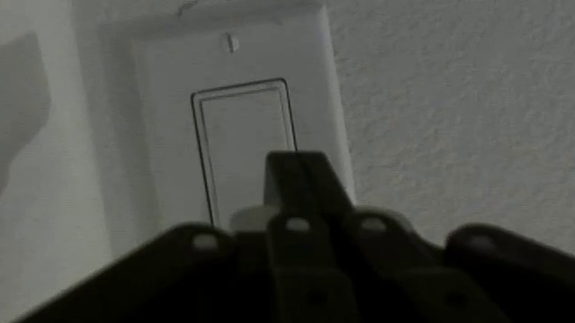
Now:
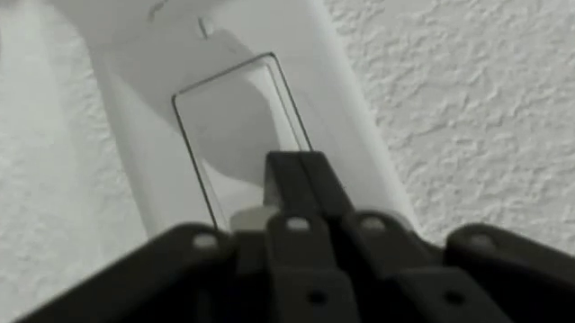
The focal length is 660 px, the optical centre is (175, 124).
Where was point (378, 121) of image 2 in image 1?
[351, 151]
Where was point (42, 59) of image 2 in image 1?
[69, 31]
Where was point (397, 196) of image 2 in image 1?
hidden
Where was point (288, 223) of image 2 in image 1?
on the gripper
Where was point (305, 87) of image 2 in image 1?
[303, 114]
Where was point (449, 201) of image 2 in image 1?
hidden
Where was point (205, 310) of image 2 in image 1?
on the gripper
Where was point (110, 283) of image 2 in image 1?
on the gripper
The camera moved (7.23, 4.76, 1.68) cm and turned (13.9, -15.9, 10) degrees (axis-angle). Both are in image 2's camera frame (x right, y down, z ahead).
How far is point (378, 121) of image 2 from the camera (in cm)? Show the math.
Match in image 1: (351, 151)
Lens distortion: small
Corrected for the turn = (351, 151) rotated by (-13.9, 15.9, -10) degrees = (598, 276)
Shift in x = 598 - 378 = 220 px
Pixels from centre = 598 - 175 = 423 px
Depth = (focal length * move right - pixels from centre * move ahead) / shift = (660 * 7.23 - 423 * 1.68) / 220 = (4771.8 - 710.64) / 220 = 4061.16 / 220 = 18.5 cm
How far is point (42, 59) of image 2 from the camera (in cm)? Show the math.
Match in image 1: (69, 31)
Lens distortion: small
Corrected for the turn = (69, 31) rotated by (-13.9, 15.9, -10) degrees = (253, 196)
Shift in x = 253 - 42 = 211 px
Pixels from centre = 253 - 175 = 78 px
Depth = (focal length * move right - pixels from centre * move ahead) / shift = (660 * 7.23 - 78 * 1.68) / 211 = (4771.8 - 131.04) / 211 = 4640.76 / 211 = 22.0 cm
